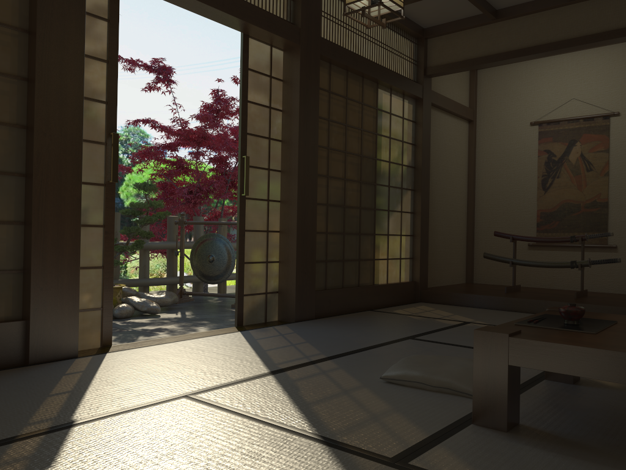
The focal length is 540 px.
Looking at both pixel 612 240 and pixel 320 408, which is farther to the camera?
pixel 612 240

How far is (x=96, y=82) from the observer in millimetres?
3250

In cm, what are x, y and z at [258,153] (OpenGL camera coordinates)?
(-43, 64, -430)

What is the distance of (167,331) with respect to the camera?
4.42m

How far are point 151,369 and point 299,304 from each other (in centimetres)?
182

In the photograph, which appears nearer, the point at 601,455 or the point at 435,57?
the point at 601,455

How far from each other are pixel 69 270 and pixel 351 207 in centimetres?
275

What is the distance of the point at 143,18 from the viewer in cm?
1014

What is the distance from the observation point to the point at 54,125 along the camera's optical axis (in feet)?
9.38

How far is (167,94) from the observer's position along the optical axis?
34.1 feet

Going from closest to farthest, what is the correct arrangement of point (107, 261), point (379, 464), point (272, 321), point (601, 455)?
1. point (379, 464)
2. point (601, 455)
3. point (107, 261)
4. point (272, 321)

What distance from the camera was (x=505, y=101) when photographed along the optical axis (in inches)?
268

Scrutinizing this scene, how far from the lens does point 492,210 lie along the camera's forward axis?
271 inches

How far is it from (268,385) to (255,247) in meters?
1.91

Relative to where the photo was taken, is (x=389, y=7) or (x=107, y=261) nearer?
(x=389, y=7)

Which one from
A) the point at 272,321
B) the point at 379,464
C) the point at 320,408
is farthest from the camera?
the point at 272,321

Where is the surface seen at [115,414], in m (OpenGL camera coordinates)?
(-0.74, -0.67, -2.04)

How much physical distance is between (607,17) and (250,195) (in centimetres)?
358

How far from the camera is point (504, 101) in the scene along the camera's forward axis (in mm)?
6799

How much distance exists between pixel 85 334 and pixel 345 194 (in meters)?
2.61

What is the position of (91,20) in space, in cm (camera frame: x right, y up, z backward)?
(-132, 127, -322)

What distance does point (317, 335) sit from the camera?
12.3 ft

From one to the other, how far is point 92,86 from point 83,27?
366 millimetres
